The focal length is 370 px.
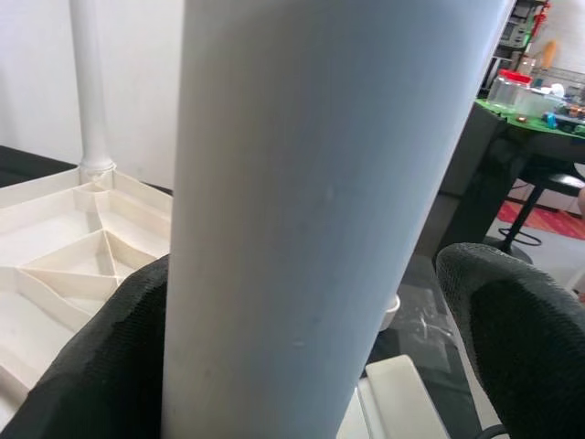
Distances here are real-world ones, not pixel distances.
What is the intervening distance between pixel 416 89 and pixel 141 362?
59mm

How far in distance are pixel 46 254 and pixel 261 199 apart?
16.69 inches

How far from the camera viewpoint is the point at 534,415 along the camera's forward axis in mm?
62

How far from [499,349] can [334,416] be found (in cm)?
3.4

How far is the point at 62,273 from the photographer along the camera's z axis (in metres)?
0.374

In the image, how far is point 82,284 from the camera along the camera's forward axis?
0.373 m

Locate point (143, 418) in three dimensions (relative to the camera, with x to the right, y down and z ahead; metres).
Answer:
(-0.025, 0.033, 0.061)

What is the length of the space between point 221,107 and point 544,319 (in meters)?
0.062

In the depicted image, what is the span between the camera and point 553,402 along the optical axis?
0.192 feet

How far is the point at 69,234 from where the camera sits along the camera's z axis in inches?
17.23

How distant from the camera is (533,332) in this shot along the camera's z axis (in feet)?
0.209

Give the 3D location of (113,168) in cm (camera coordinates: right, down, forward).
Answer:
(-26.8, -7.7, 54.8)

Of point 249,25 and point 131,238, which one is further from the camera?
point 131,238

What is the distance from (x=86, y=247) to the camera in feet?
1.374

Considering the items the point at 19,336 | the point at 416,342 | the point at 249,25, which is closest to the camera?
the point at 249,25

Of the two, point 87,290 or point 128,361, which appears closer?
point 128,361

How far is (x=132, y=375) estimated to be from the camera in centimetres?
6.0

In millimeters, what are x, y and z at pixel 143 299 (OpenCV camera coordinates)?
(-27, 14, 67)

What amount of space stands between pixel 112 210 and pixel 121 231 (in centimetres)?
5.0

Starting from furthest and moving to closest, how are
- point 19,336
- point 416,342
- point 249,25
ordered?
1. point 416,342
2. point 19,336
3. point 249,25

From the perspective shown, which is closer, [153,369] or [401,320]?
[153,369]

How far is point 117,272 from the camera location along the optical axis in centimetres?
40.4
